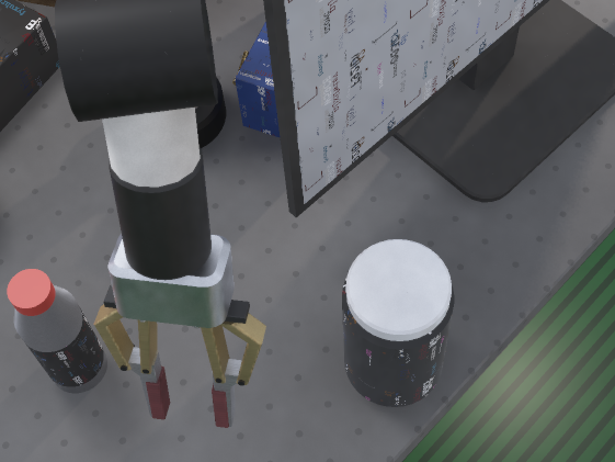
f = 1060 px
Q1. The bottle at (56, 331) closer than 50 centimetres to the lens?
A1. no

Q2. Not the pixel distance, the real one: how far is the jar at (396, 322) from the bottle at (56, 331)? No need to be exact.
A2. 24 centimetres

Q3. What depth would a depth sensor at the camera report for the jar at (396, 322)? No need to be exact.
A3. 70 centimetres

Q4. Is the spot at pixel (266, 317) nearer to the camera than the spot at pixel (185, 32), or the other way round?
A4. the spot at pixel (185, 32)

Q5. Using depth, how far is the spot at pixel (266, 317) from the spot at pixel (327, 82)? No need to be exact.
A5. 23 centimetres

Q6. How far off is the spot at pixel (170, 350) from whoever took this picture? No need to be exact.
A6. 86 centimetres

